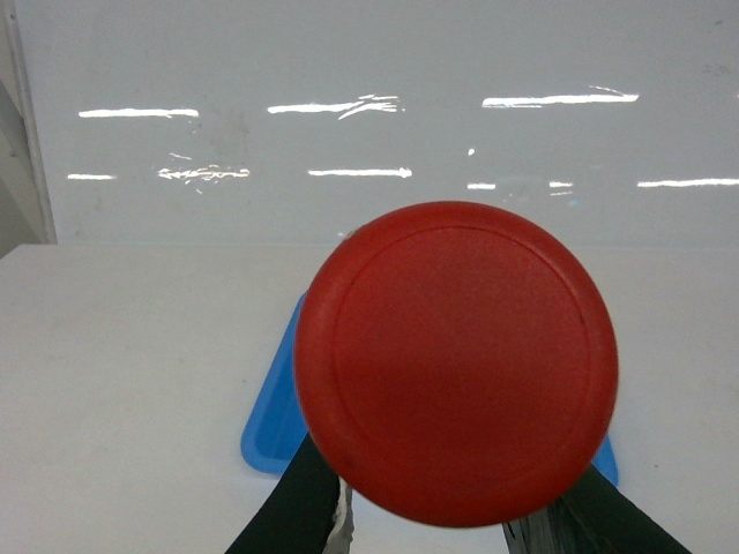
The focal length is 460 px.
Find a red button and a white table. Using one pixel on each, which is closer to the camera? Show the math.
Red button: at (455, 364), depth: about 6.1 cm
White table: at (127, 380), depth: about 53.7 cm
Comparison: 6.1 < 53.7
Answer: red button
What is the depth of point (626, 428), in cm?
44.1
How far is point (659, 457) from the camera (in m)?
0.42
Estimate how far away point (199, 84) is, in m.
0.70
